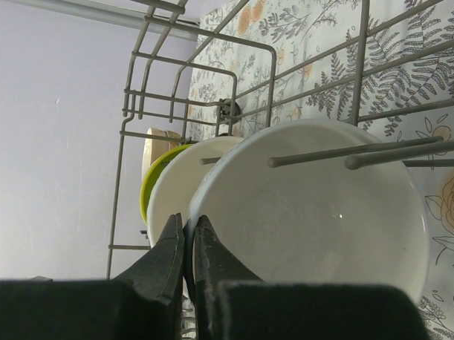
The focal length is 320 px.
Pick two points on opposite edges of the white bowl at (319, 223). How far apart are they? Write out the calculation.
True size: about 10.8 cm
Edge pixels: (199, 186), (426, 219)
Size in pixels = sqrt((426 - 199)^2 + (219 - 186)^2) = 229 px
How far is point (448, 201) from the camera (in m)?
0.180
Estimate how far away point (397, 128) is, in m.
0.214
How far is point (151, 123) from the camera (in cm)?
76.1
